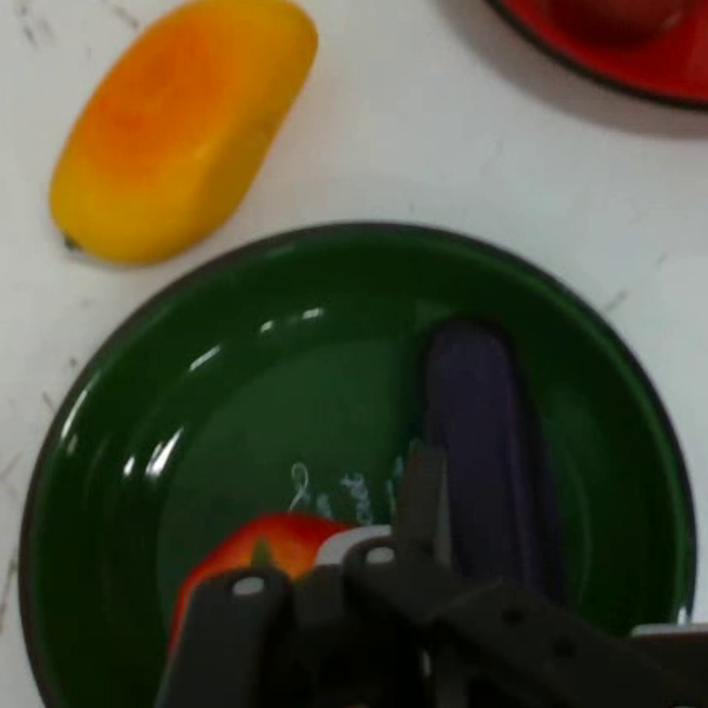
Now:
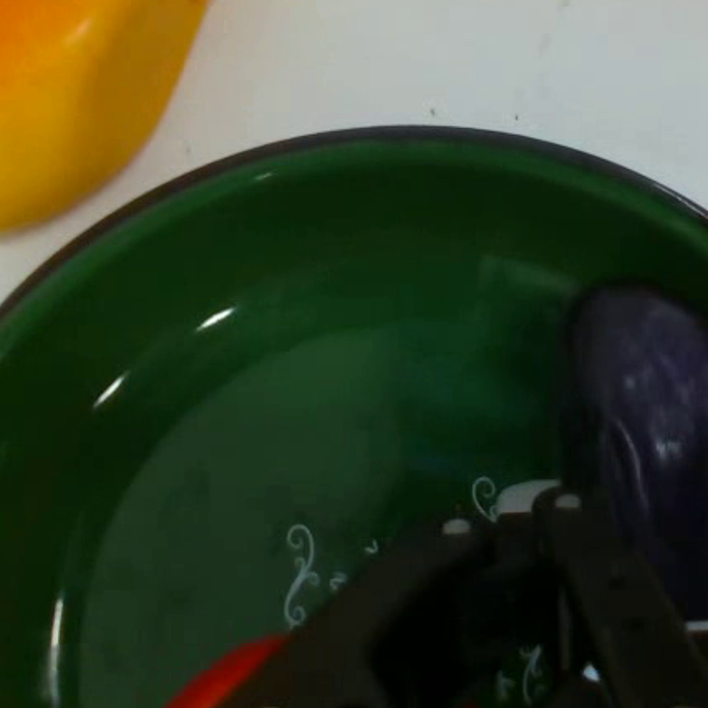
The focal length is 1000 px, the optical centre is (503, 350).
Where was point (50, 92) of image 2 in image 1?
[182, 182]
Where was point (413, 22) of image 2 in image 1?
[404, 149]
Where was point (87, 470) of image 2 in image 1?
[178, 413]
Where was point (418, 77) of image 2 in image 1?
[405, 183]
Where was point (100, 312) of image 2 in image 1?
[197, 314]
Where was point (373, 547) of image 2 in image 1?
[346, 479]
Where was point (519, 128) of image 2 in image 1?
[466, 219]
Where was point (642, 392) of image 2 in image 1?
[509, 371]
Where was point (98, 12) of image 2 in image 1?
[214, 139]
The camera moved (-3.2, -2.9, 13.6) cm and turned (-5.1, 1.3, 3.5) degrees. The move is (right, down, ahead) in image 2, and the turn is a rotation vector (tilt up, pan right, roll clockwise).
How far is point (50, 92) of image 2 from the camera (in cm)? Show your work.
In image 1: (182, 182)
Lens distortion: small
Without the rotation = (182, 182) rotated by (5.1, -1.3, -3.5) degrees = (138, 109)
Disparity in x = 138 - 50 = 88 px
Pixels from centre = 138 - 503 = -365 px
Depth = (focal length × move right - pixels from centre × move ahead) / disparity = (1000 × (-3.2) - (-365) × 13.6) / 88 = (-3200 - (-4964)) / 88 = 1764 / 88 = 20.0 cm
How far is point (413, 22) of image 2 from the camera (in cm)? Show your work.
In image 1: (404, 149)
Lens distortion: small
Without the rotation = (404, 149) rotated by (5.1, -1.3, -3.5) degrees = (363, 61)
Disparity in x = 363 - 413 = -50 px
Pixels from centre = 363 - 503 = -140 px
Depth = (focal length × move right - pixels from centre × move ahead) / disparity = (1000 × (-3.2) - (-140) × 13.6) / (-50) = (-3200 - (-1904)) / (-50) = -1296 / (-50) = 25.9 cm
